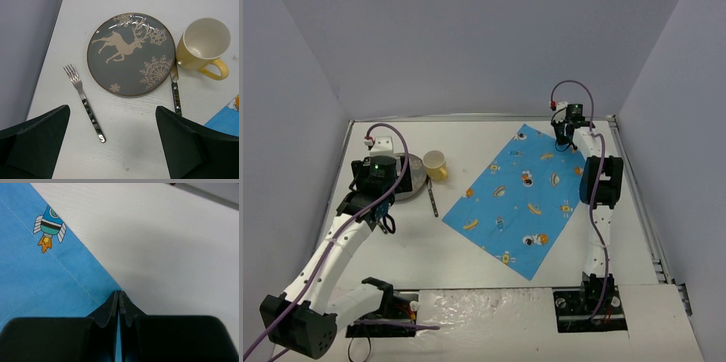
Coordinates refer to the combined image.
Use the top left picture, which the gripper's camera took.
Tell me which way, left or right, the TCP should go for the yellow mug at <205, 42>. Hmm, right.
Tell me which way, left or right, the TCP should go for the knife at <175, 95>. Hmm, right.
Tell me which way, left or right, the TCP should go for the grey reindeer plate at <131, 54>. Hmm, right.
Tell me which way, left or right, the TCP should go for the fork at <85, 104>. Hmm, left.
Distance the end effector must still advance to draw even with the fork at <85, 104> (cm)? Roughly 12.2 cm ahead of the tips.
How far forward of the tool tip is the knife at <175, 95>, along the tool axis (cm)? 12.5 cm or so.
